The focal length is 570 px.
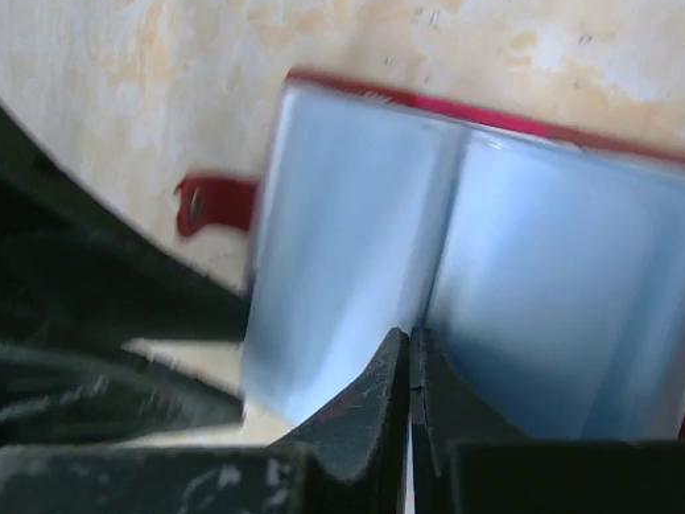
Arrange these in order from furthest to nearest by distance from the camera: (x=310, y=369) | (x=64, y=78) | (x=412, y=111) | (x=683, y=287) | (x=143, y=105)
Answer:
(x=64, y=78) > (x=143, y=105) > (x=310, y=369) > (x=412, y=111) > (x=683, y=287)

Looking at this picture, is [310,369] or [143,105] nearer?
[310,369]

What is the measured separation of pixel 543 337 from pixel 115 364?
106 mm

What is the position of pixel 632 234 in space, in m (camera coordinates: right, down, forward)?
(0.058, -0.005, 0.107)

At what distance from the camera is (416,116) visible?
14.5cm

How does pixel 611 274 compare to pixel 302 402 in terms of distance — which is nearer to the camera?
pixel 611 274

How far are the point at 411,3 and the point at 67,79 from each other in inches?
11.41

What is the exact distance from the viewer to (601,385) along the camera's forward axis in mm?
112

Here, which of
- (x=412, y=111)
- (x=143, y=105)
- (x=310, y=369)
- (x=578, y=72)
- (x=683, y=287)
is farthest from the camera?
(x=143, y=105)

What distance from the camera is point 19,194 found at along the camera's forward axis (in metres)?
0.170

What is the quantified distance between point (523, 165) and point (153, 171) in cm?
20.9

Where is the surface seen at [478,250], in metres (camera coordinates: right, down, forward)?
(0.033, -0.002, 0.133)

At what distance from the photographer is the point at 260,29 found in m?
0.217

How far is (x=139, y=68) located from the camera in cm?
29.9

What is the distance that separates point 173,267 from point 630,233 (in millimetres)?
131

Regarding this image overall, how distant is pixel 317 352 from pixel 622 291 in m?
0.092

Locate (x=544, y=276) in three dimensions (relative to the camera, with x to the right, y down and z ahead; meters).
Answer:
(0.044, 0.004, 0.121)

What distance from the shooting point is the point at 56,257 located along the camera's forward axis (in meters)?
0.180

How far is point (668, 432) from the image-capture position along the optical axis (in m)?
0.105

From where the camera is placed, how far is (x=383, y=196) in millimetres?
152

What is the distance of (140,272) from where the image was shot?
0.585 feet

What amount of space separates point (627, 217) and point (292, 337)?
106mm
